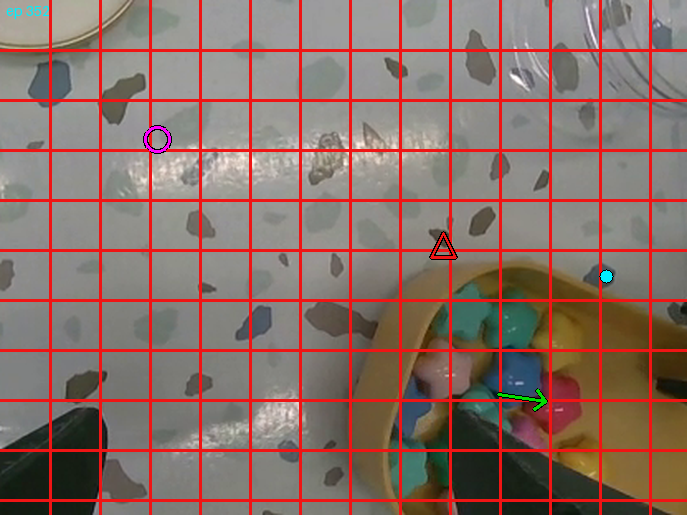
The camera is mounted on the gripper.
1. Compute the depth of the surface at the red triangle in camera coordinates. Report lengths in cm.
Looks like 25.4 centimetres.
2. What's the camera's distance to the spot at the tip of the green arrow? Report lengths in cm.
About 25.1 centimetres.
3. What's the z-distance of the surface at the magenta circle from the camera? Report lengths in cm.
The camera is 21.8 centimetres from the surface at the magenta circle.
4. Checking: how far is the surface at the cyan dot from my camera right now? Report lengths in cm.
About 28.1 centimetres.
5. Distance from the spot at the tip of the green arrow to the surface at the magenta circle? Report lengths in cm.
~17.4 centimetres
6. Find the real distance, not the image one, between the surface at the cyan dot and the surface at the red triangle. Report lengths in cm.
~8.0 centimetres
